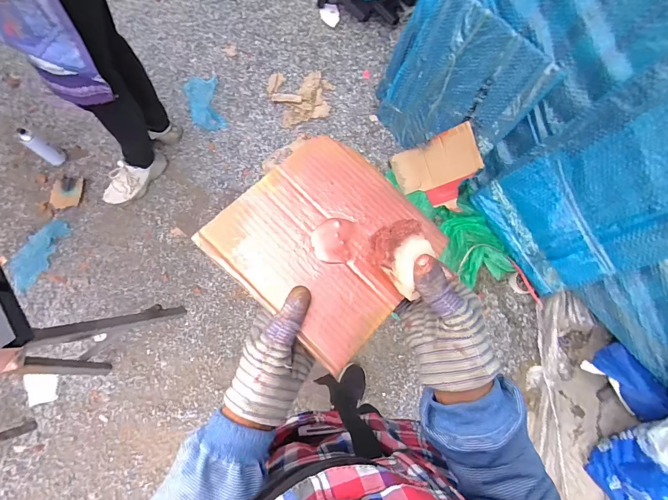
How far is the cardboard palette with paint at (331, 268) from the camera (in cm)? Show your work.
Edges: (251, 186), (388, 316)
Physical span ≈ 18.4 cm
Span in the image = √((388 - 251)² + (316 - 186)²) = 189 px
Focal length ≈ 350 px
Depth = focal length × physical span / span in the image = 350 × 18.4 / 189 = 34.1 cm
